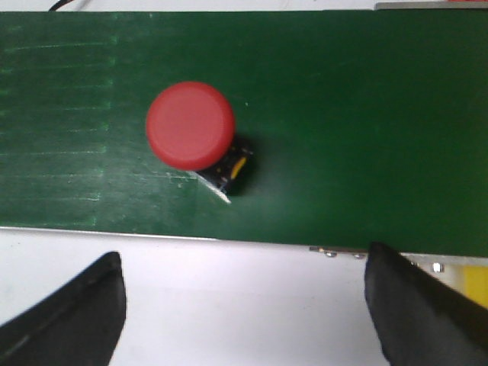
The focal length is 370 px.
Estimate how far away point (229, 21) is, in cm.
24.7
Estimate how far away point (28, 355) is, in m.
0.065
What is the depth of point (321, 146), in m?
0.228
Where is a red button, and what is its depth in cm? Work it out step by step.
Location: (191, 125)
Edges: (146, 126), (234, 126)
Apparent size = 234 - 146 = 88 px
Real size ≈ 3.8 cm
Depth = focal length · real size / apparent size = 370 · 3.8 / 88 = 16.0 cm
